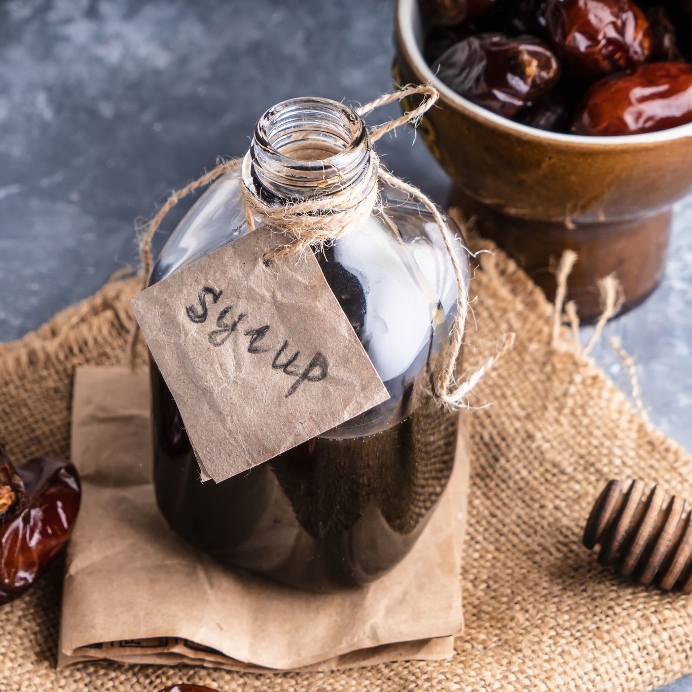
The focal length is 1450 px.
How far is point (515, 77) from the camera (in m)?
0.393
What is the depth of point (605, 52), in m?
0.399
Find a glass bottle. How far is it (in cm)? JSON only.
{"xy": [400, 333], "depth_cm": 32.7}
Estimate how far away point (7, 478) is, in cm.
35.6
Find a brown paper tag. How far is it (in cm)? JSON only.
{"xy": [254, 354], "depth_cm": 31.4}
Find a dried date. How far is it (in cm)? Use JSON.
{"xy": [499, 71], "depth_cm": 39.4}
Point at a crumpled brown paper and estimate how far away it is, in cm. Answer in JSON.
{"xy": [214, 599], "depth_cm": 36.9}
